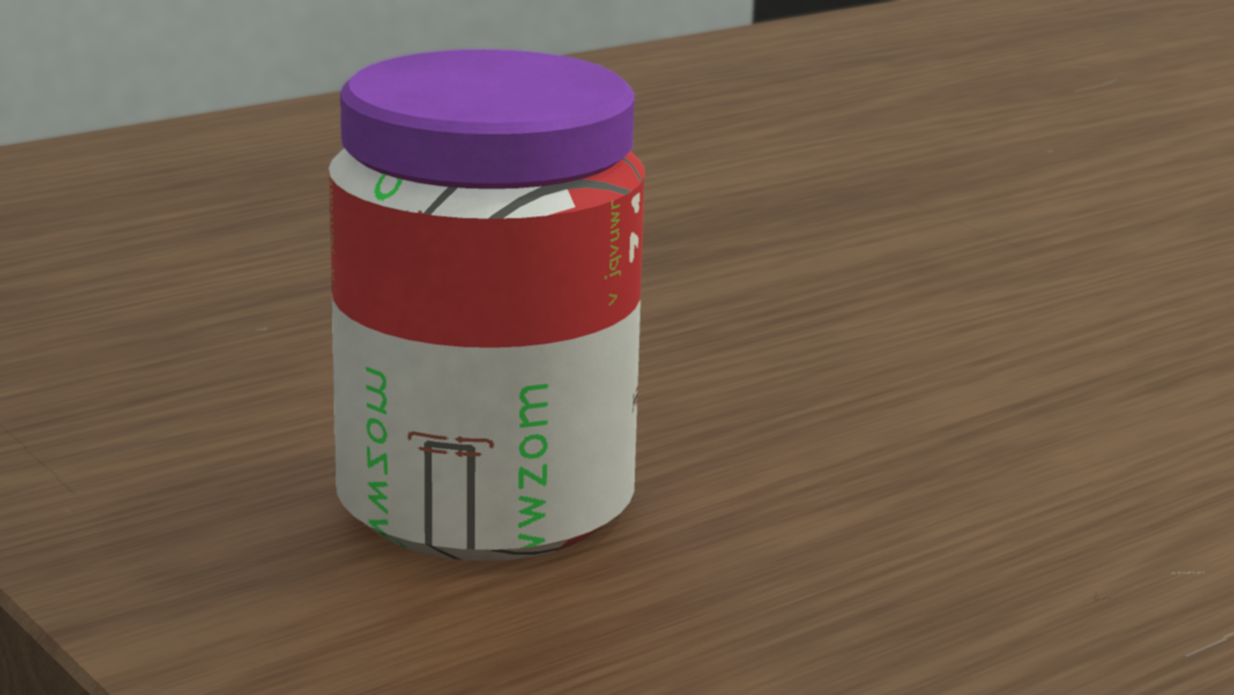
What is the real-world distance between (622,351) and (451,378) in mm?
43

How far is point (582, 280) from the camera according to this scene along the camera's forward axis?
1.634 feet

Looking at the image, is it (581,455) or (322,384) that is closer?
(581,455)

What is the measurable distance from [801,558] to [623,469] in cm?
4.7

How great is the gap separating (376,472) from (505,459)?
3.2 cm

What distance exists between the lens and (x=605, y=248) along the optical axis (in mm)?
501

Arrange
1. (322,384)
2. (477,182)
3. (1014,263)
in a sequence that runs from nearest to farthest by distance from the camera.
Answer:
1. (477,182)
2. (322,384)
3. (1014,263)

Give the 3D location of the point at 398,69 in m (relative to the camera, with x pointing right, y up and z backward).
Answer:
(-0.051, 0.064, -0.520)

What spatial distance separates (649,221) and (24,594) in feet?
1.006

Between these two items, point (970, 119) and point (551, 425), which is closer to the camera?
point (551, 425)

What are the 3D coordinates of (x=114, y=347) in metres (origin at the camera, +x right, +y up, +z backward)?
(-0.143, 0.000, -0.637)

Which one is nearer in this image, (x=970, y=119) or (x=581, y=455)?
(x=581, y=455)

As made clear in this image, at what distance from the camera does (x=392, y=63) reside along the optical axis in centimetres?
52.4

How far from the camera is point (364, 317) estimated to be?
505mm

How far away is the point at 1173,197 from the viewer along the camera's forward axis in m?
0.795

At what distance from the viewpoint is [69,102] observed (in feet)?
11.932

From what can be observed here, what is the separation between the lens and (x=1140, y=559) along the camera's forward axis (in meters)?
0.532

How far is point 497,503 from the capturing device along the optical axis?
51.0 cm

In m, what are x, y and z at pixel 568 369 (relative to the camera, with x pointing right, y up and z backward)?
(-0.011, -0.005, -0.504)

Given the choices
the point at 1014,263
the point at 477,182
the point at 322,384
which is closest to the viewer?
the point at 477,182

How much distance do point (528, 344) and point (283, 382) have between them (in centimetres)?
14.1

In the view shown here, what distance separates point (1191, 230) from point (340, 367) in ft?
1.168

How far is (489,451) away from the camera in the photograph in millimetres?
505
